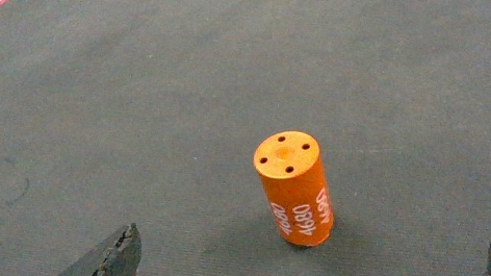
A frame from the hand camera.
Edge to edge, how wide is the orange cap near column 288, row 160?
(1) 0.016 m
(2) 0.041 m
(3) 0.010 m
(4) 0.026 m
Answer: 2
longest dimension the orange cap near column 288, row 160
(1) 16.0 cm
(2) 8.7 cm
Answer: 2
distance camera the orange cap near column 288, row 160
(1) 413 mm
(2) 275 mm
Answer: 2
